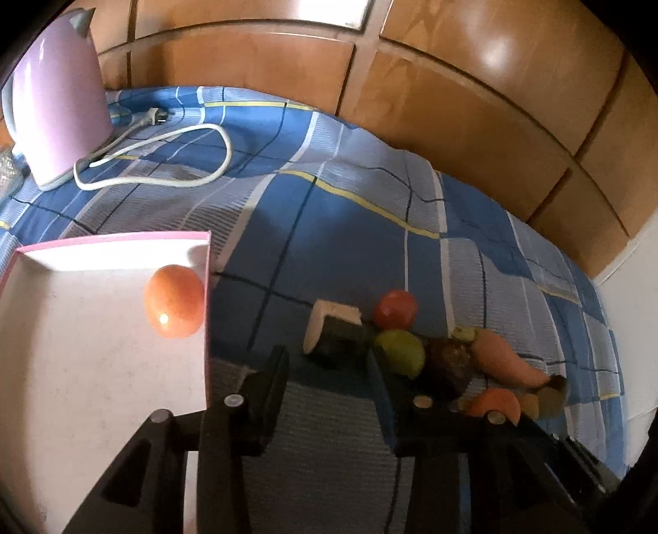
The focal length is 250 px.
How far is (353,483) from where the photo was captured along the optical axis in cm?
10.1

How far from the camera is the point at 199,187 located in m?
0.186

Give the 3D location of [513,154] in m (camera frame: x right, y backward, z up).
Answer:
(0.288, -0.268, 0.202)

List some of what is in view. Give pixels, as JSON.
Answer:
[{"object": "pink box", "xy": [103, 247]}]

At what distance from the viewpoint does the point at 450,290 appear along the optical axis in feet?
0.646

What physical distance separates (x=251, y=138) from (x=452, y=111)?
268mm

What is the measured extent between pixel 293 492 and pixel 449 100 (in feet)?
1.371

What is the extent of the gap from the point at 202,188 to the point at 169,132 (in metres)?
0.172

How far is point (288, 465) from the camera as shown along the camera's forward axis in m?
0.100

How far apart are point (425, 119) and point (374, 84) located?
8.4 cm

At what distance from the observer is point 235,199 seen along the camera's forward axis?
6.95 inches

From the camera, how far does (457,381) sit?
0.133 m

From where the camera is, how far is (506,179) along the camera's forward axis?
12.01 inches

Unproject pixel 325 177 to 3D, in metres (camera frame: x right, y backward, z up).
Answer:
(-0.001, -0.208, 0.096)

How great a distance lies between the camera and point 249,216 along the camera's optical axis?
17.3cm

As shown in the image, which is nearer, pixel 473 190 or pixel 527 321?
pixel 527 321

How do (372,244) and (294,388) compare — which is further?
(372,244)

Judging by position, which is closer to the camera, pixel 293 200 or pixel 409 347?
pixel 409 347
